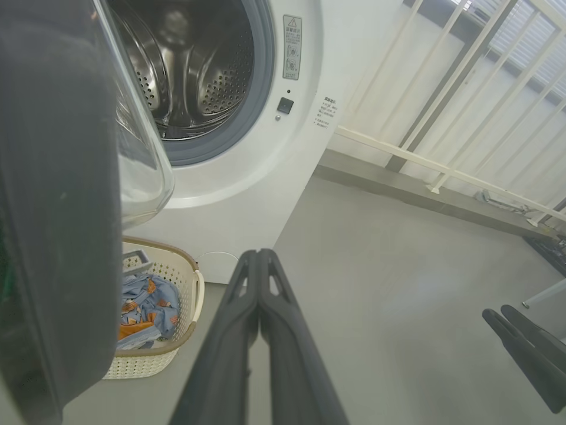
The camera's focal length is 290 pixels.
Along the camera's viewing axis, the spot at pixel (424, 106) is 1.43 m out.
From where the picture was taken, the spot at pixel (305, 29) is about 0.38 m away.
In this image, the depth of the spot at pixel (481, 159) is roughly 1.56 m.
